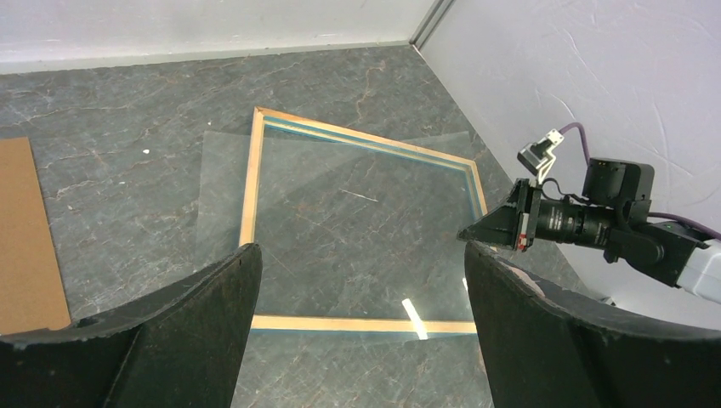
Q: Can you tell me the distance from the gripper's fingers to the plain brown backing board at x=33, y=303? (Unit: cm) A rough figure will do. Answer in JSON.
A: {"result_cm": 40}
